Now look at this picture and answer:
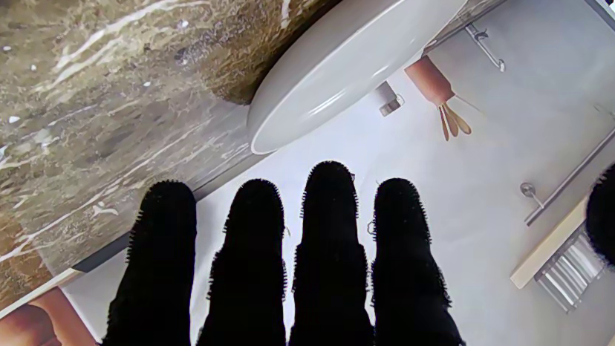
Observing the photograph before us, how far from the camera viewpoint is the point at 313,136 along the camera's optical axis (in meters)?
0.736

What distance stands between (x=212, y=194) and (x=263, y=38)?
43.2 cm

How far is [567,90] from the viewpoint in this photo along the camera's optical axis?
880 mm

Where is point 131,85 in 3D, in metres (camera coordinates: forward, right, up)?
(0.221, -0.093, 0.047)

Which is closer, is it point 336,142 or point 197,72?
point 197,72

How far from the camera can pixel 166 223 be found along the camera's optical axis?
106 mm

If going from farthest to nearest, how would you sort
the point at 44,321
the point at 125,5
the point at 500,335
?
the point at 500,335 → the point at 44,321 → the point at 125,5

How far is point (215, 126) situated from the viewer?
0.371 m

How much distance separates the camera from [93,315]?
1.903 ft

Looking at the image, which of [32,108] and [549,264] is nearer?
[32,108]

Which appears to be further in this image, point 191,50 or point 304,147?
point 304,147

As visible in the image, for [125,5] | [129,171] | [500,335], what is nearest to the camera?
[125,5]

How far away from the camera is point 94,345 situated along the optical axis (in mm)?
570

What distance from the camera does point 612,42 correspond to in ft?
3.173

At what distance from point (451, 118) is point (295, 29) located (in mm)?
590

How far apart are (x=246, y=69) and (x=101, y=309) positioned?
459mm

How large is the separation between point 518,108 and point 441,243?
0.362 meters

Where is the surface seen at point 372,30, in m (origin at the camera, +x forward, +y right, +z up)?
(0.349, 0.057, 0.124)

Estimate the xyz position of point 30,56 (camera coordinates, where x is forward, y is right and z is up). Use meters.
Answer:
(0.161, -0.106, 0.045)

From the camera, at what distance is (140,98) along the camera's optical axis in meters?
0.240

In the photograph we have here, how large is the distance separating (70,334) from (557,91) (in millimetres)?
1014

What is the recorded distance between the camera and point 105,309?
58.3 cm

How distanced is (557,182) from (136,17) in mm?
845
